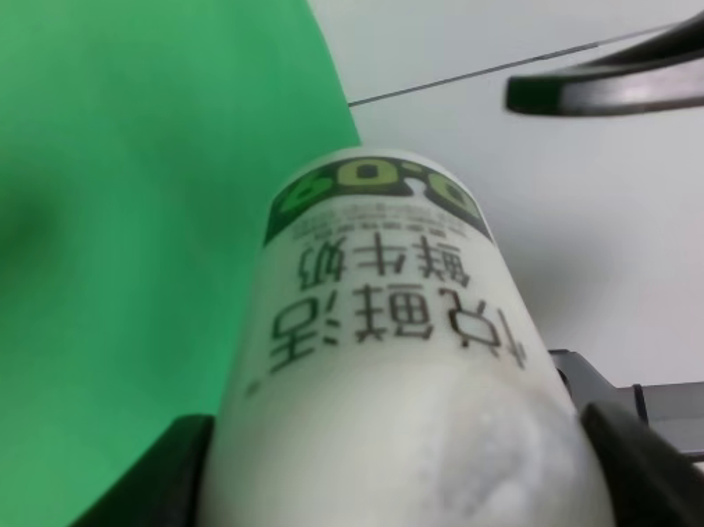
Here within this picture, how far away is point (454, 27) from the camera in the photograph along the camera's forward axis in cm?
70.2

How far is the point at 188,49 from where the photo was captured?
50.9 centimetres

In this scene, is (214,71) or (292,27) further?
(292,27)

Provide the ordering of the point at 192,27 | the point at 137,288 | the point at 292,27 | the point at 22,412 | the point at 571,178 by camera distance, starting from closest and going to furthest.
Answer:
the point at 22,412 < the point at 137,288 < the point at 192,27 < the point at 292,27 < the point at 571,178

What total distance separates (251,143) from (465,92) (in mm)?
265

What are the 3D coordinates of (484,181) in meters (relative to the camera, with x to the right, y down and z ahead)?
(0.129, -0.080, 0.822)

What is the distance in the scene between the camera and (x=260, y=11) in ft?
1.98

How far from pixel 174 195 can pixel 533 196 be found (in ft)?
1.46

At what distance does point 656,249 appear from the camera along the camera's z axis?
2.771 feet

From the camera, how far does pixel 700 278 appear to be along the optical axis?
33.85 inches

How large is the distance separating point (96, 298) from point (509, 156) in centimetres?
49.0

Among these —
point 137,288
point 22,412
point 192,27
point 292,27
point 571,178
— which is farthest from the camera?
point 571,178

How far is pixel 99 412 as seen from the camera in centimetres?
39.9

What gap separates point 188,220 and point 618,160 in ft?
1.50

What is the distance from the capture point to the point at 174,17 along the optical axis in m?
0.50

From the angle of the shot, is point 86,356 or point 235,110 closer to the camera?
point 86,356

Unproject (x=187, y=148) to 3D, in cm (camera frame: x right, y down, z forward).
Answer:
(-9.6, -6.7, 49.3)

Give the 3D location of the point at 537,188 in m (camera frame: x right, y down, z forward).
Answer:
(0.179, -0.073, 0.817)

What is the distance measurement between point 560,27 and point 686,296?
33.9 cm

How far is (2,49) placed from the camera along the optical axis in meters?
0.37

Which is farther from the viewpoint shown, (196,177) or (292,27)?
(292,27)

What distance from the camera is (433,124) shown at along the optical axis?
0.79 m

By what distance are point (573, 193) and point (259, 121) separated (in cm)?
36.5
